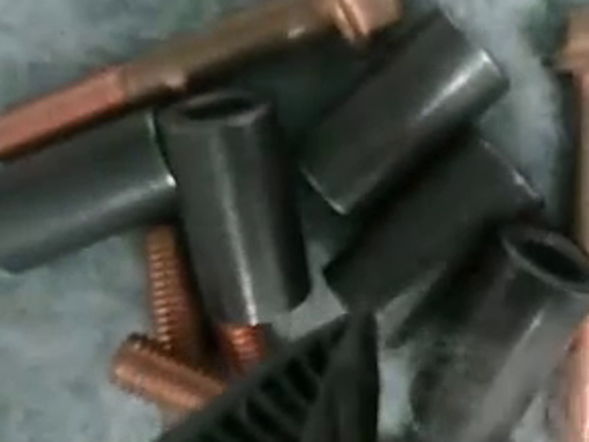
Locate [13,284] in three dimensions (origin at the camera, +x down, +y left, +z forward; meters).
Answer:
(0.011, 0.047, 0.168)

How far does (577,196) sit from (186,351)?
6.7 centimetres

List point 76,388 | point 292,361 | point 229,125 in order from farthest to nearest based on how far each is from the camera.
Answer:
point 76,388
point 229,125
point 292,361

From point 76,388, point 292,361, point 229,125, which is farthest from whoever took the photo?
point 76,388

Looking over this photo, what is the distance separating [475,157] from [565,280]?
2.3 centimetres

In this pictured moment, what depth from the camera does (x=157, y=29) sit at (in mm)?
159

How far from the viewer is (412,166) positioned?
13.9cm

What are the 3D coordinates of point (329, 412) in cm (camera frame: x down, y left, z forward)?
(2.3, -0.4, 11.4)

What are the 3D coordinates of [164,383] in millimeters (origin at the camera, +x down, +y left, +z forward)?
(25, 19, 147)

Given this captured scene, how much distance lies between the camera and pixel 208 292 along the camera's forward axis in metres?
0.15

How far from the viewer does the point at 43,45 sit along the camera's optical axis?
16.4 cm

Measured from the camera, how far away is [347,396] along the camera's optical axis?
4.58 inches

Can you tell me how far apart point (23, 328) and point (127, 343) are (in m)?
0.03

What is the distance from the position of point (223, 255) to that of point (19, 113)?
45 millimetres

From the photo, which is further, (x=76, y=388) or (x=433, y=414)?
(x=76, y=388)

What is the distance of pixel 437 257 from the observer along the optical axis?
5.43 inches

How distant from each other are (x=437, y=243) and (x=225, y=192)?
3.3 centimetres

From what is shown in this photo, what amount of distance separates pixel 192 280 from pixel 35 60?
0.05 meters

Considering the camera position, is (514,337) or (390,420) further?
(390,420)

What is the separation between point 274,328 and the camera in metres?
0.16

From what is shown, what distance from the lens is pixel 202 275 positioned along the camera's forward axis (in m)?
0.15

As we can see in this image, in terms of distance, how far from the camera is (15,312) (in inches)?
6.64
